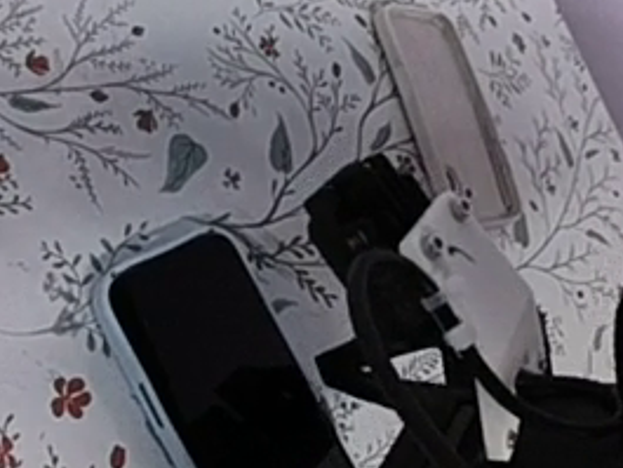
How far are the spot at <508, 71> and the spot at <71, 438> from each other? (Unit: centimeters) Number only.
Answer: 42.1
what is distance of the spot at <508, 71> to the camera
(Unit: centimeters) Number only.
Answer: 57.3
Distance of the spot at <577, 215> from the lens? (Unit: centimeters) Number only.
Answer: 57.0
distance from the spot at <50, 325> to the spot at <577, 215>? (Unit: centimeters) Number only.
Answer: 40.6
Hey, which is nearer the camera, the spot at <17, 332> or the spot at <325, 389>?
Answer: spot at <17, 332>
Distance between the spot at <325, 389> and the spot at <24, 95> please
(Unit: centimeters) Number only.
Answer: 18.7
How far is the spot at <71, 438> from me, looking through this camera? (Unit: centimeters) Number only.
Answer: 28.6
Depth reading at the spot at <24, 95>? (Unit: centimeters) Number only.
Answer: 31.7
